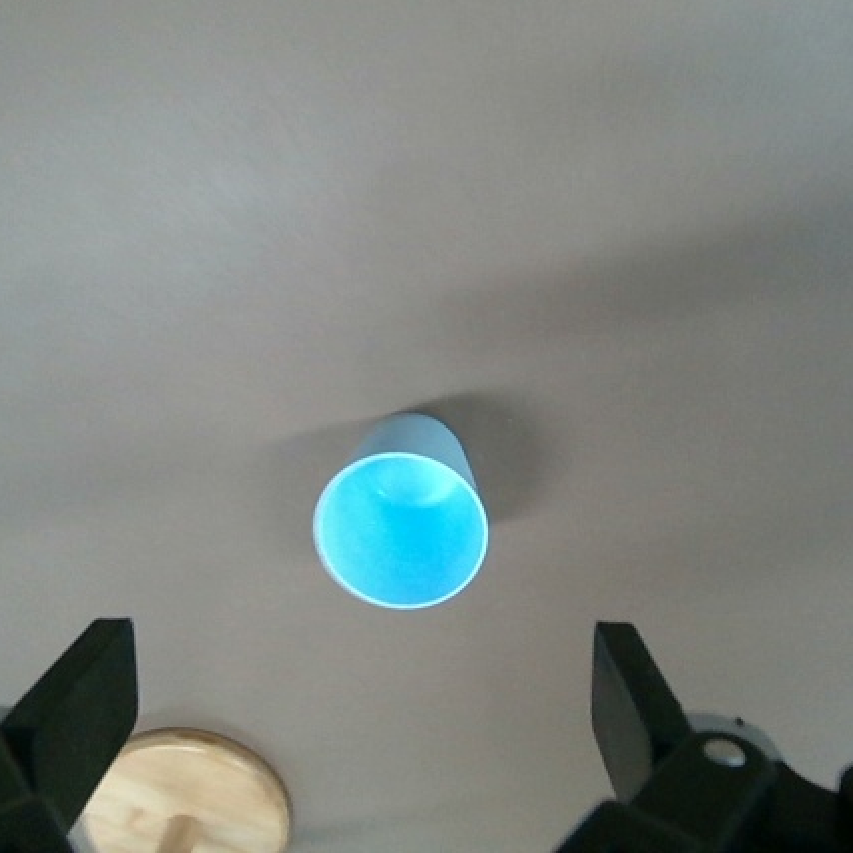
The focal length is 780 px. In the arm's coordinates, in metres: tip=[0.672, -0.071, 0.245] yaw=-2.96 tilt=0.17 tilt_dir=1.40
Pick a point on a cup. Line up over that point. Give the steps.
Cup: at (400, 520)
Spot straight below the gripper: (421, 381)
Error right in the picture ≈ -0.012 m
Error up in the picture ≈ -0.076 m
Picture right, in the arm's axes = (cos(yaw), sin(yaw)) = (cos(-2.96), sin(-2.96)) = (-0.984, -0.181)
Picture up, in the arm's axes = (-sin(yaw), cos(yaw)) = (0.181, -0.984)
Move = error right × picture right + error up × picture up = -0.012 × (-0.984, -0.181) + (-0.076) × (0.181, -0.984) = (-0.002, 0.077) m
Target = tip + move = (0.672, -0.071) + (-0.002, 0.077) = (0.670, 0.006) m
Length of the move = √((-0.002)² + 0.077²) = 0.077 m
Lined up before moving (within 0.02 m)? 0.077 ≥ 0.02, so no
